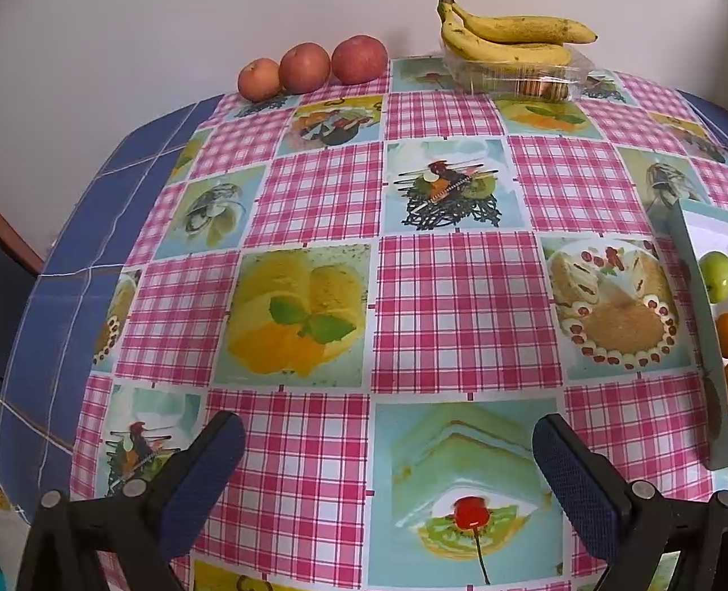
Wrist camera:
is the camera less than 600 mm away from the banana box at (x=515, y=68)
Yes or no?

Yes.

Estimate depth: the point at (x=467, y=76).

Close to 326 mm.

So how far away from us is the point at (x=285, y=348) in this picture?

Depth: 233 mm.

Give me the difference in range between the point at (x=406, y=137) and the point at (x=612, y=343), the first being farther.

The point at (x=406, y=137) sits 132 mm further back.

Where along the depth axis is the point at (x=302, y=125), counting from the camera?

Roughly 368 mm from the viewpoint.

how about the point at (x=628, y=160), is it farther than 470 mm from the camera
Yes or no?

No.

